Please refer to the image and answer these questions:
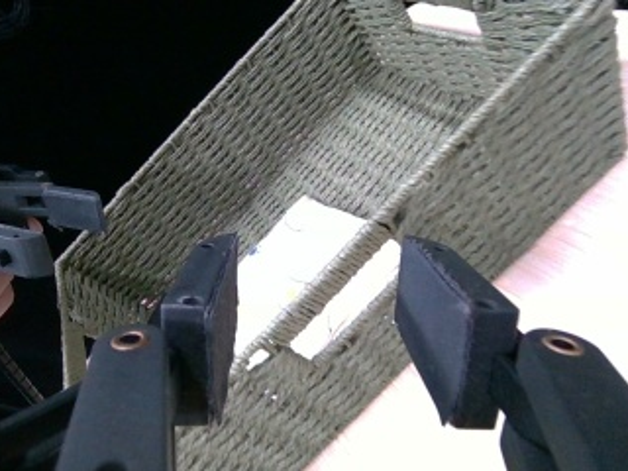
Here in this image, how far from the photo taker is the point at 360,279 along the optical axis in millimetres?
312

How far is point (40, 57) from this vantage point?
2.636ft

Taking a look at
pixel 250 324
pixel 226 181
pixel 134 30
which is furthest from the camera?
pixel 134 30

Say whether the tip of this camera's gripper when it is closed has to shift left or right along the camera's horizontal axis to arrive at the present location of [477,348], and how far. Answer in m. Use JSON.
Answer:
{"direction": "right", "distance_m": 0.028}

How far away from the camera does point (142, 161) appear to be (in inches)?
39.46

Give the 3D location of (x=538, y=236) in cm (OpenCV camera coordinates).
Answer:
(14.4, 0.1, 28.7)

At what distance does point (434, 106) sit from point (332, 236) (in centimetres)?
15.8

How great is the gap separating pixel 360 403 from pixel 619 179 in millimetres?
217

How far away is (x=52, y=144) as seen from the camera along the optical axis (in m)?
0.886

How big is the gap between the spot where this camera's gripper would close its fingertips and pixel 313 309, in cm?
10.8

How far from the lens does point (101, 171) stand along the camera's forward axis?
3.169 ft

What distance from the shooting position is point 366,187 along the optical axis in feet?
1.276

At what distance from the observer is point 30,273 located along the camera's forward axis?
202mm

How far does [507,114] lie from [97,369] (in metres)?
0.219

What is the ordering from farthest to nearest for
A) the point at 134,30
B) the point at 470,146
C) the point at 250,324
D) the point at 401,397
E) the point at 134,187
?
the point at 134,30, the point at 134,187, the point at 250,324, the point at 401,397, the point at 470,146

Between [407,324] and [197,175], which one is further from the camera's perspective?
[197,175]

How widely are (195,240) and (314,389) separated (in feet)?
0.848

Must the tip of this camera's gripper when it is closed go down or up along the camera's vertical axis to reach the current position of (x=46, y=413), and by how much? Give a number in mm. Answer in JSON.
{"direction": "down", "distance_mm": 19}

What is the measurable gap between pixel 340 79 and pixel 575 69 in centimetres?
25.9

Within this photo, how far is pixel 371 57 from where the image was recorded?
45.5cm

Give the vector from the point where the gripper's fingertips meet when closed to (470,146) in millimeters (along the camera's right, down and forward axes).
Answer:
(78, -51, 105)

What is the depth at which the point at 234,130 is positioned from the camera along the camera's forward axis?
0.420 metres

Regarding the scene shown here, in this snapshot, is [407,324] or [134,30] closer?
[407,324]

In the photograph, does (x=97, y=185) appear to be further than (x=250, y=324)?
Yes

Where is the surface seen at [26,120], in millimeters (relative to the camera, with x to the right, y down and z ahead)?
(-603, -242, 840)

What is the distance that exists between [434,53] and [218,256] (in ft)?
1.130

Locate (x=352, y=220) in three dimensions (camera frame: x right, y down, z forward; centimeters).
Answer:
(2.9, -1.2, 34.2)
